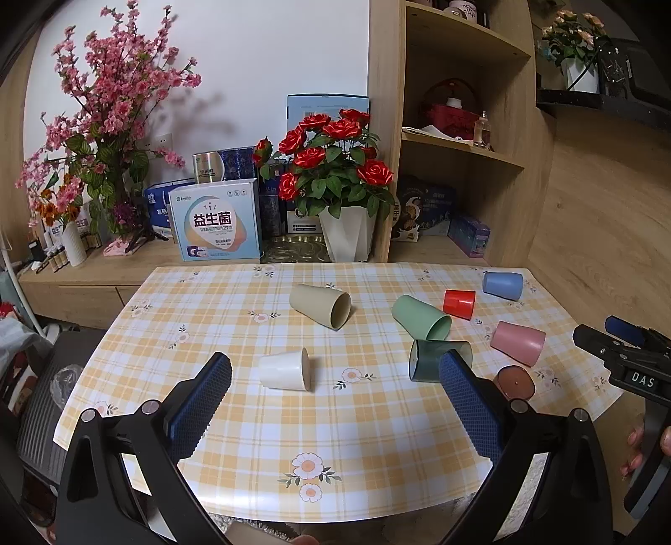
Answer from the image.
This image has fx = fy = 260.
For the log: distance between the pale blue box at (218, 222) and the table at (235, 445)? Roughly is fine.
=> 24 inches
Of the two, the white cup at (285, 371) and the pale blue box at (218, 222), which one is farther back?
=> the pale blue box
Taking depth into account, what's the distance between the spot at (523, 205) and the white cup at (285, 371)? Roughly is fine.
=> 31 inches
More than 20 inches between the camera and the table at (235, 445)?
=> no
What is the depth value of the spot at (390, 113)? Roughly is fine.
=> 21 inches
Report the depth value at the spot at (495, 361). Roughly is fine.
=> 16 inches
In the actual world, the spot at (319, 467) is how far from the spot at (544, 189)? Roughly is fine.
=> 36 inches
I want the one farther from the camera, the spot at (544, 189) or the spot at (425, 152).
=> the spot at (425, 152)
